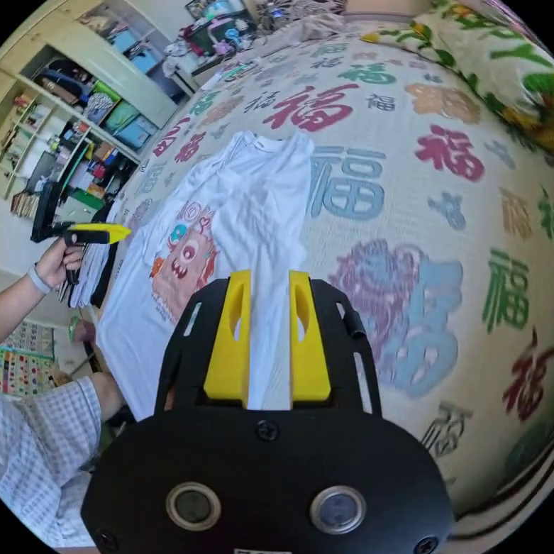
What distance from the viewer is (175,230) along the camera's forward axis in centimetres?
41.7

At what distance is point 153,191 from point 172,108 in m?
2.40

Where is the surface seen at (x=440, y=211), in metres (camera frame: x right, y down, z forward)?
(0.232, -0.092, 0.217)

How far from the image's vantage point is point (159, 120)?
68.59 inches

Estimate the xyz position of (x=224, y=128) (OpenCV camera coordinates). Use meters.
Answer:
(-0.156, -0.450, 0.491)

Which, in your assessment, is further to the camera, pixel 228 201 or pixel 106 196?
pixel 106 196

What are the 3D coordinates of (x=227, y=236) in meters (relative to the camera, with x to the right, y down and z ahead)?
(-0.088, -0.072, 0.341)

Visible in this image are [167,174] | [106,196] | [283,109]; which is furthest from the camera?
[106,196]

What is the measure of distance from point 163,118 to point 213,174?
2.55 m

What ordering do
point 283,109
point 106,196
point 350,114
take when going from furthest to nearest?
point 106,196, point 283,109, point 350,114

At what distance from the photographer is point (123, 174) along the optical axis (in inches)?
72.04

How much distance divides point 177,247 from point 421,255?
441mm

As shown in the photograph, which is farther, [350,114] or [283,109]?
[283,109]

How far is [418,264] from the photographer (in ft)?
0.71

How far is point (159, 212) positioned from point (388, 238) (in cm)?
54.8

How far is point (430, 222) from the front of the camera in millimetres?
220

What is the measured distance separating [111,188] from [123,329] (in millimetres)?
2817

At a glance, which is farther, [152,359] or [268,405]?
[152,359]

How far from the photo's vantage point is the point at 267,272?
0.29m

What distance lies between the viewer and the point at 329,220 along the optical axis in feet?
0.91

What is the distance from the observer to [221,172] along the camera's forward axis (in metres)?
0.40

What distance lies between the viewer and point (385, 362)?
0.666 ft

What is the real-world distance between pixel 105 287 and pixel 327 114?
86.7cm
